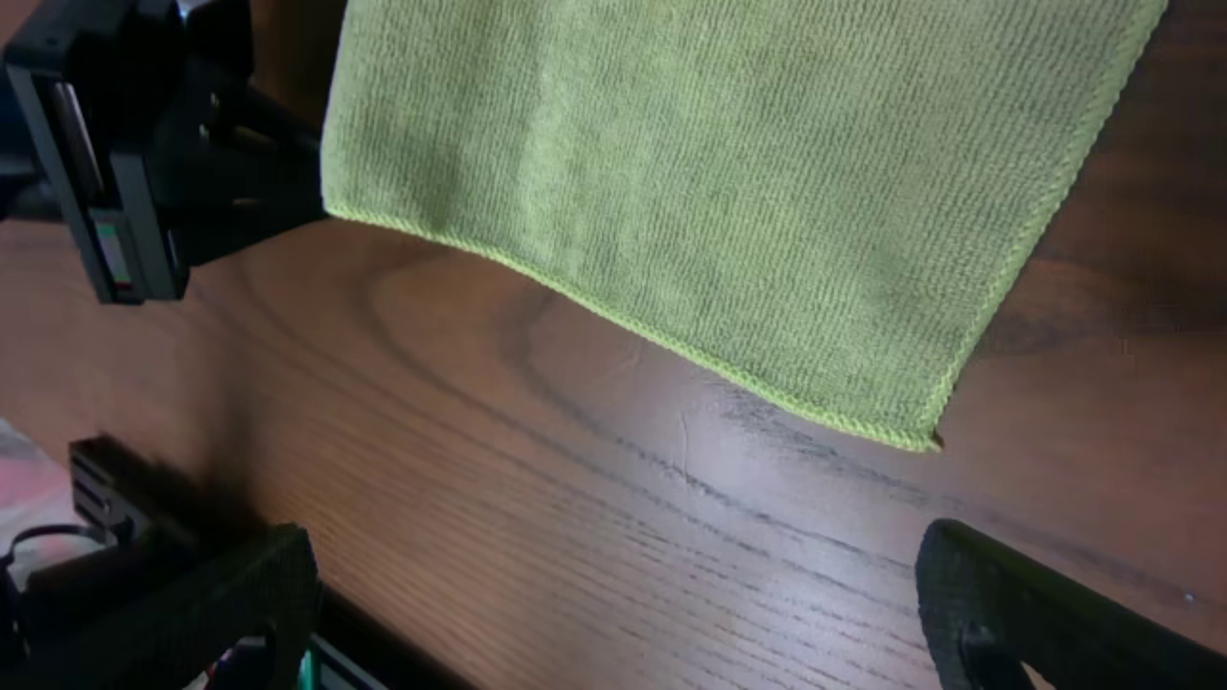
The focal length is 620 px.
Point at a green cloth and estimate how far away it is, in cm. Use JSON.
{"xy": [773, 171], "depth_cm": 16.6}
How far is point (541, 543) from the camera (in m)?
0.23
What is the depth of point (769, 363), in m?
0.17
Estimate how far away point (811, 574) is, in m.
0.18
